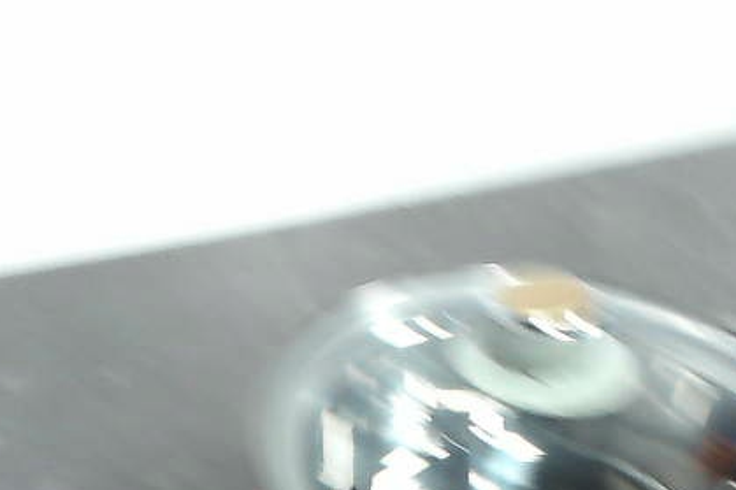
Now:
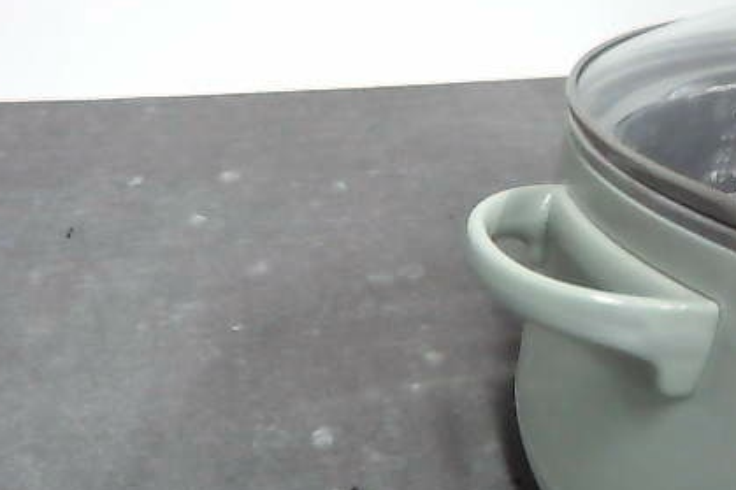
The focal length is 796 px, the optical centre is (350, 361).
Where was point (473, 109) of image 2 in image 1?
[227, 266]
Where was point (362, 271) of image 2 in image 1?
[142, 472]
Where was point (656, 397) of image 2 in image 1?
out of view
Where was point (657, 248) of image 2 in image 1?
out of view
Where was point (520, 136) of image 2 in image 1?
[269, 293]
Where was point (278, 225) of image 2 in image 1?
[62, 432]
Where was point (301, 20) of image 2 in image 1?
[57, 198]
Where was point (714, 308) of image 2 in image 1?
out of view
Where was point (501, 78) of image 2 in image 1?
[250, 222]
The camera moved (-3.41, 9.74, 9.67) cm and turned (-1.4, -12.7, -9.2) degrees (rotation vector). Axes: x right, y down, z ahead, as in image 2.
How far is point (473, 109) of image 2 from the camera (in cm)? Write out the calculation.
Match in image 1: (227, 266)
Lens distortion: small
Without the rotation = (227, 266) rotated by (1.4, 12.7, 9.2) degrees = (422, 243)
Shift in y = 243 − 109 = 134 px
Pixels from centre = 243 − 361 = -118 px
Depth = (focal length × move down − pixels from centre × move ahead) / shift = (796 × 9.74 − (-118) × 9.67) / 134 = (7753.04 − (-1141.06)) / 134 = 8894.1 / 134 = 66.4 cm
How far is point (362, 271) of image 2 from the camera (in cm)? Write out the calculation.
Match in image 1: (142, 472)
Lens distortion: small
Without the rotation = (142, 472) rotated by (1.4, 12.7, 9.2) degrees = (310, 429)
Shift in y = 429 − 271 = 158 px
Pixels from centre = 429 − 361 = 68 px
Depth = (focal length × move down − pixels from centre × move ahead) / shift = (796 × 9.74 − 68 × 9.67) / 158 = (7753.04 − 657.56) / 158 = 7095.48 / 158 = 44.9 cm
